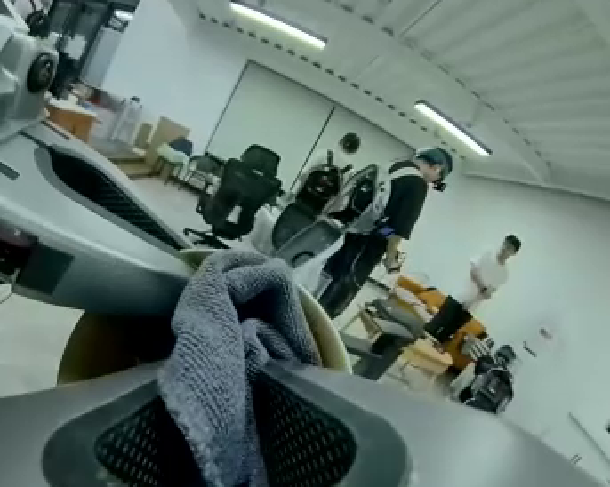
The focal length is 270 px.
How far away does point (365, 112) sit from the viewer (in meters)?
4.421

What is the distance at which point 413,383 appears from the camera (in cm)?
252.8

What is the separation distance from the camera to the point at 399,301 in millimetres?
4186

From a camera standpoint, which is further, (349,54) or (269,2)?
(349,54)

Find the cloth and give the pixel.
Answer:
[219, 377]

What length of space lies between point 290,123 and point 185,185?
6.877ft

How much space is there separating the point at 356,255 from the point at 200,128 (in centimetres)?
379.7

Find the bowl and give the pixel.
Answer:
[104, 345]

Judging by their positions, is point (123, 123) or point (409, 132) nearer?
point (123, 123)

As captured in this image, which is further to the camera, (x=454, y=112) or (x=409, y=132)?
(x=409, y=132)

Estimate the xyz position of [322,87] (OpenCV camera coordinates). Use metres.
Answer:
(0.401, -2.579, 4.185)

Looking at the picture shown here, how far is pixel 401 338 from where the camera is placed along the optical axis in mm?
494

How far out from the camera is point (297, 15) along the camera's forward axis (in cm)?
263.9

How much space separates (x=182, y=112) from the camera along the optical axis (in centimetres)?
393.4

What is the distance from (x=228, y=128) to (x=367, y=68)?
7.864 feet

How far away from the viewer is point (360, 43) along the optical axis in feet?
9.266

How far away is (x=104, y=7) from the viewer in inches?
122.42

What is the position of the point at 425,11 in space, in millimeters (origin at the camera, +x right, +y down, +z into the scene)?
(1160, -1902, 1848)

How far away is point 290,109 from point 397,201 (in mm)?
3490
